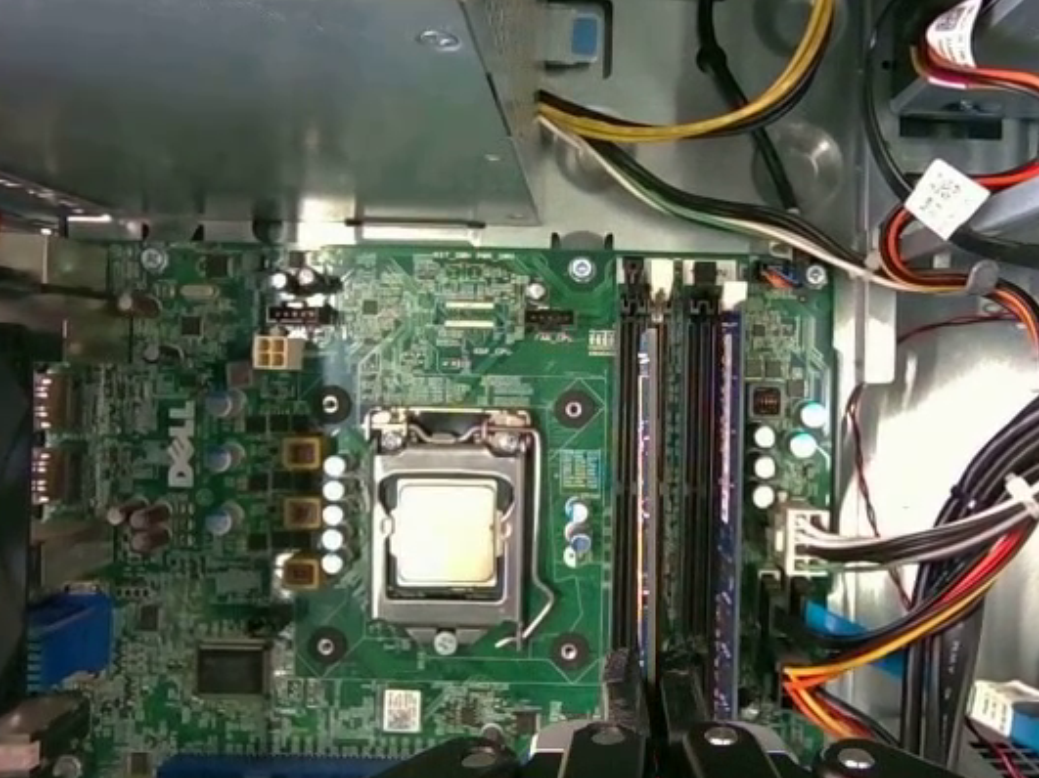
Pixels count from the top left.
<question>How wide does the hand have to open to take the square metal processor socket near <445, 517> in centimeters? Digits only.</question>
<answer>3.1</answer>
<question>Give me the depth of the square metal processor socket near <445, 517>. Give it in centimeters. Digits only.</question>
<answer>23.4</answer>
